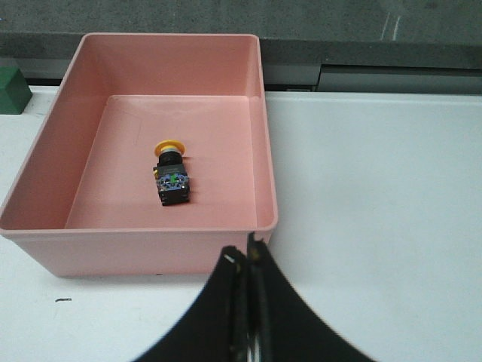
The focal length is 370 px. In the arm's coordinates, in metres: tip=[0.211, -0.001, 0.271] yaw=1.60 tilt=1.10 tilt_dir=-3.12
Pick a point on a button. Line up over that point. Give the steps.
Button: at (172, 173)
Going straight down, the gripper lands: below the picture
Offset right in the picture ~ -0.083 m
Offset up in the picture ~ 0.244 m
Picture right, in the arm's axes = (cos(yaw), sin(yaw)) = (cos(1.60), sin(1.60)) = (-0.029, 1.000)
Picture up, in the arm's axes = (-sin(yaw), cos(yaw)) = (-1.000, -0.029)
Move = offset right * picture right + offset up * picture up = -0.083 * (-0.029, 1.000) + 0.244 * (-1.000, -0.029) = (-0.242, -0.090) m
New position = tip + move = (0.211, -0.001) + (-0.242, -0.090) = (-0.031, -0.091) m
Length of the move = sqrt((-0.242)**2 + (-0.090)**2) = 0.258 m
Already lined up (within 0.02 m)? 0.258 >= 0.02, so no
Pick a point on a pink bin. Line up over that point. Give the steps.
Pink bin: at (142, 253)
Going straight down, the gripper lands: below the picture
Offset right in the picture ~ -0.093 m
Offset up in the picture ~ 0.125 m
Picture right, in the arm's axes = (cos(yaw), sin(yaw)) = (cos(1.60), sin(1.60)) = (-0.029, 1.000)
Picture up, in the arm's axes = (-sin(yaw), cos(yaw)) = (-1.000, -0.029)
Move = offset right * picture right + offset up * picture up = -0.093 * (-0.029, 1.000) + 0.125 * (-1.000, -0.029) = (-0.122, -0.097) m
New position = tip + move = (0.211, -0.001) + (-0.122, -0.097) = (0.089, -0.098) m
Length of the move = sqrt((-0.122)**2 + (-0.097)**2) = 0.156 m
Already lined up (within 0.02 m)? 0.156 >= 0.02, so no
